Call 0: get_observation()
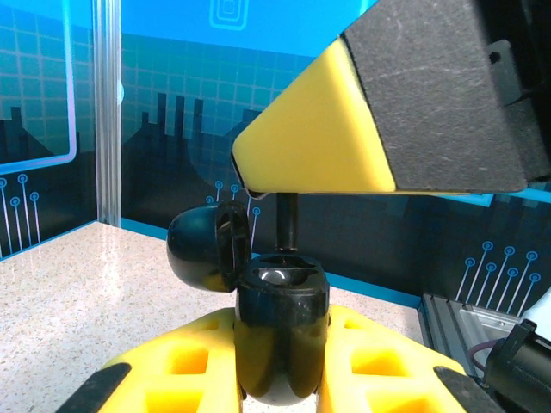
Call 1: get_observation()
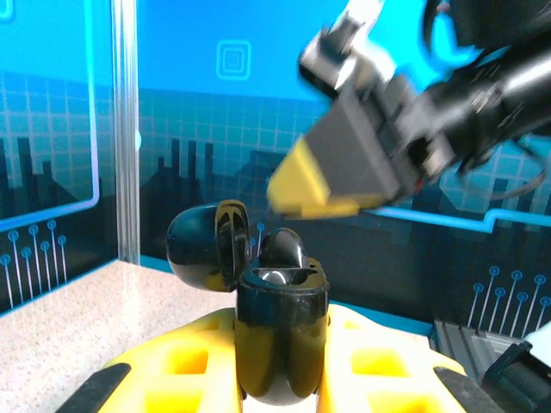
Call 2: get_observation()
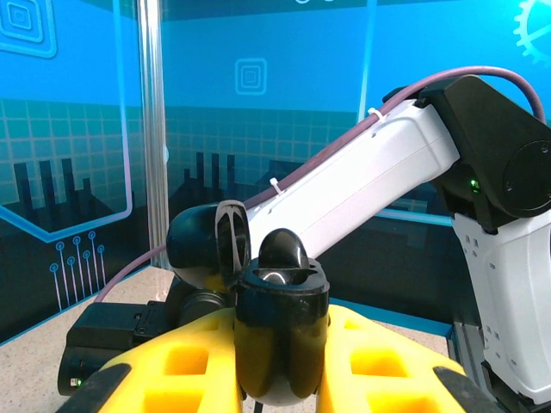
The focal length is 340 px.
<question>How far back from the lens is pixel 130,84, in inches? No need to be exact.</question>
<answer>30</answer>
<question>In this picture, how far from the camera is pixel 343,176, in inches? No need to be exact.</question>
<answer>9</answer>
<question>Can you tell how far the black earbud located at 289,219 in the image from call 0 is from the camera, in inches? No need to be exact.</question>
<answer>4</answer>
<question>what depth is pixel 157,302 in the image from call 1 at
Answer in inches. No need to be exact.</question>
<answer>25</answer>
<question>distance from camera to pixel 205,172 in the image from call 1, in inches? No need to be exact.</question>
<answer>30</answer>
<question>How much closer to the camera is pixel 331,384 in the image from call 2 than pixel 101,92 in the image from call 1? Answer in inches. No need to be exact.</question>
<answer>26</answer>
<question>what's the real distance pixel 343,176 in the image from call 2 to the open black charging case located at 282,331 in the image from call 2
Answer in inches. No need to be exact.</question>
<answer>7</answer>
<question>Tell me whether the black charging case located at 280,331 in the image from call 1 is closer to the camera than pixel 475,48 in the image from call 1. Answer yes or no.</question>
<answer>Yes.</answer>
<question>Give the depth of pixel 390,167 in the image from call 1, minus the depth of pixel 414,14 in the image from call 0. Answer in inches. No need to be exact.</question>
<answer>4</answer>
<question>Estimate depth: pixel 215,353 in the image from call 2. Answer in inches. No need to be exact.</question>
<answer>3</answer>
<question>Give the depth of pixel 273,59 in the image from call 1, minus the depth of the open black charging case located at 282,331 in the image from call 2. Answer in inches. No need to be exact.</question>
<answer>23</answer>
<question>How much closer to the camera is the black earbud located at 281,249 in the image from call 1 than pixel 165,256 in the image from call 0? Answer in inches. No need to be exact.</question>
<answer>23</answer>
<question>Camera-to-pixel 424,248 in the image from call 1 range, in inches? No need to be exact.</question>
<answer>25</answer>
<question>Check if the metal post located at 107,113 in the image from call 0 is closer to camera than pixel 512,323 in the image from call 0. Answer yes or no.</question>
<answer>No.</answer>
